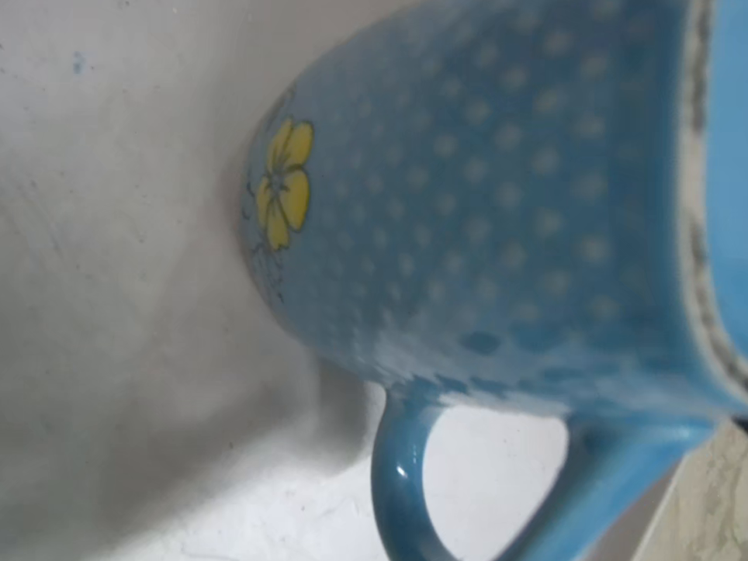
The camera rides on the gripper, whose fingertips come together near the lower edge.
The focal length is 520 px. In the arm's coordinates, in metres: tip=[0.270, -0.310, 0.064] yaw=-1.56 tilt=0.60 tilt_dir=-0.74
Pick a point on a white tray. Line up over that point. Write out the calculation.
White tray: at (5, 444)
Spot straight below the gripper: (283, 457)
Error right in the image ~ -0.061 m
Error up in the image ~ 0.013 m
Image right, in the arm's axes = (cos(yaw), sin(yaw)) = (cos(-1.56), sin(-1.56)) = (0.011, -1.000)
Image up, in the arm's axes = (-sin(yaw), cos(yaw)) = (1.000, 0.011)
Move = error right * image right + error up * image up = -0.061 * (0.011, -1.000) + 0.013 * (1.000, 0.011) = (0.012, 0.061) m
Goal = tip + move = (0.270, -0.310) + (0.012, 0.061) = (0.282, -0.249) m
Distance to move = sqrt(0.012**2 + 0.061**2) = 0.062 m
Already lined up (within 0.02 m)? 0.062 >= 0.02, so no
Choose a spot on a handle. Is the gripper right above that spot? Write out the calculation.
Handle: at (621, 457)
Spot straight below the gripper: (283, 457)
Error right in the image ~ 0.022 m
Error up in the image ~ 0.027 m
Image right, in the arm's axes = (cos(yaw), sin(yaw)) = (cos(-1.56), sin(-1.56)) = (0.011, -1.000)
Image up, in the arm's axes = (-sin(yaw), cos(yaw)) = (1.000, 0.011)
Move = error right * image right + error up * image up = 0.022 * (0.011, -1.000) + 0.027 * (1.000, 0.011) = (0.027, -0.022) m
Goal = tip + move = (0.270, -0.310) + (0.027, -0.022) = (0.297, -0.332) m
Distance to move = sqrt(0.027**2 + (-0.022)**2) = 0.035 m
Lined up (within 0.02 m)? 0.035 >= 0.02, so no
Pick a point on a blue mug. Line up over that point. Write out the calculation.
Blue mug: at (584, 202)
Spot straight below the gripper: (283, 457)
Error right in the image ~ 0.005 m
Error up in the image ~ 0.058 m
Image right, in the arm's axes = (cos(yaw), sin(yaw)) = (cos(-1.56), sin(-1.56)) = (0.011, -1.000)
Image up, in the arm's axes = (-sin(yaw), cos(yaw)) = (1.000, 0.011)
Move = error right * image right + error up * image up = 0.005 * (0.011, -1.000) + 0.058 * (1.000, 0.011) = (0.058, -0.004) m
Goal = tip + move = (0.270, -0.310) + (0.058, -0.004) = (0.328, -0.314) m
Distance to move = sqrt(0.058**2 + (-0.004)**2) = 0.058 m
Already lined up (within 0.02 m)? 0.058 >= 0.02, so no
